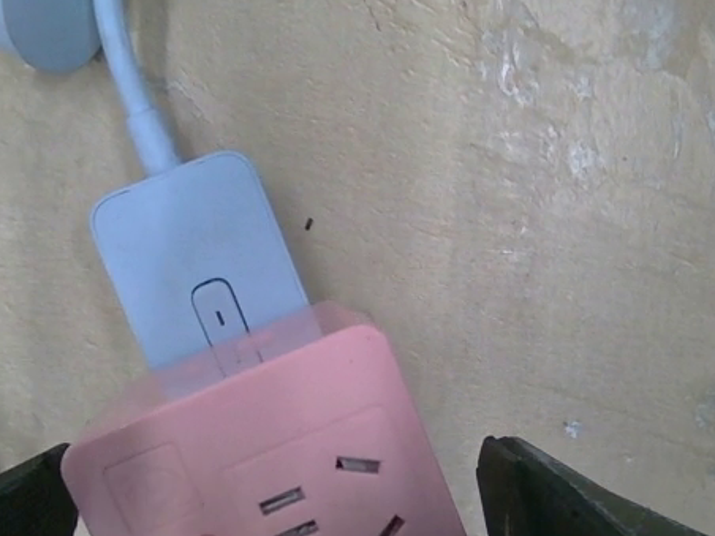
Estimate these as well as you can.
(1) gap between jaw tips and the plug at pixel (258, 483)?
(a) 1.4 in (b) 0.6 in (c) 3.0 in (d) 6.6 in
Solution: (a) 1.4 in
